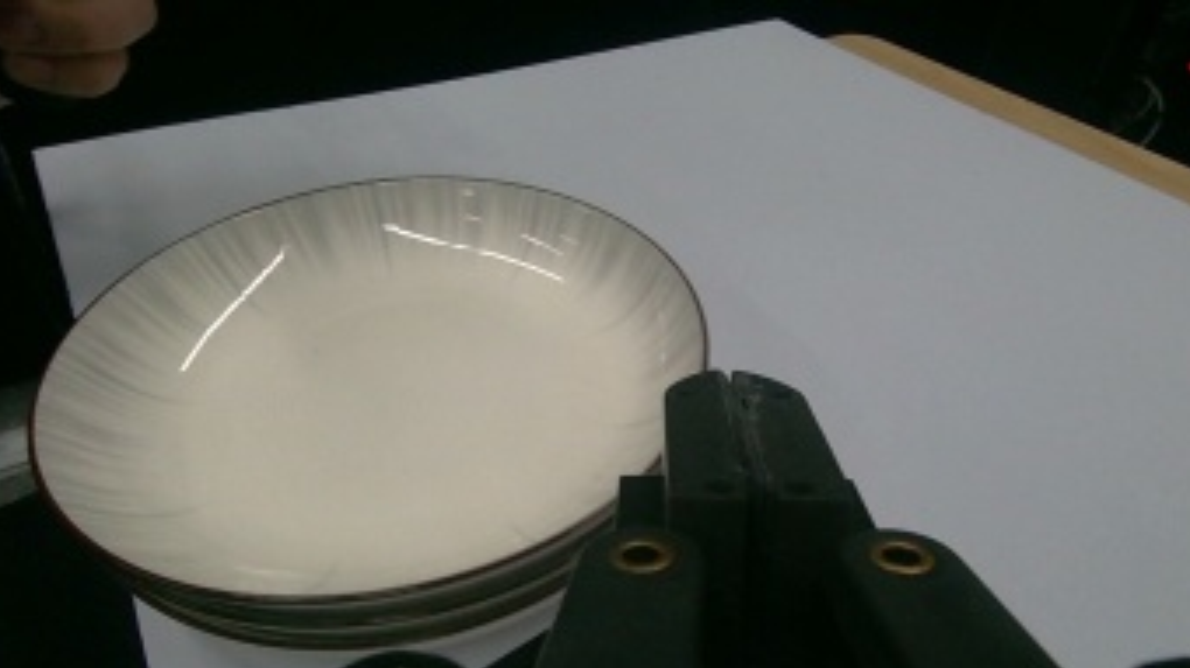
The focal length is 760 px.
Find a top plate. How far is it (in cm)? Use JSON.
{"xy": [344, 403], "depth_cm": 25.6}
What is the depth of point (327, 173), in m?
0.383
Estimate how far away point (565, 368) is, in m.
0.269
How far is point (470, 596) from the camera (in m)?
0.169
